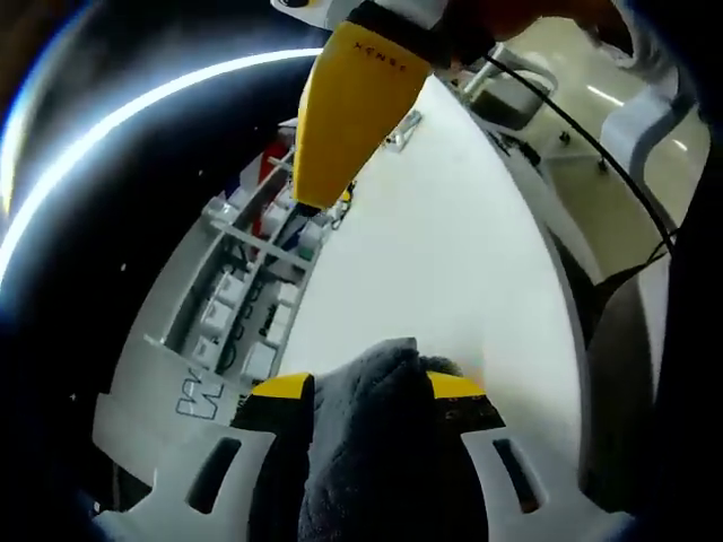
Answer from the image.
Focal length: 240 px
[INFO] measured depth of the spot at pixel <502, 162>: 6.9 inches
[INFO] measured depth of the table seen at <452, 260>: 7.8 inches
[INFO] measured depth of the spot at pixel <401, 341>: 5.0 inches
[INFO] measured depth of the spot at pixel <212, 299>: 77.2 inches
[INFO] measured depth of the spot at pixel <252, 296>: 110.4 inches
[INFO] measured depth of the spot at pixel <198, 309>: 91.4 inches
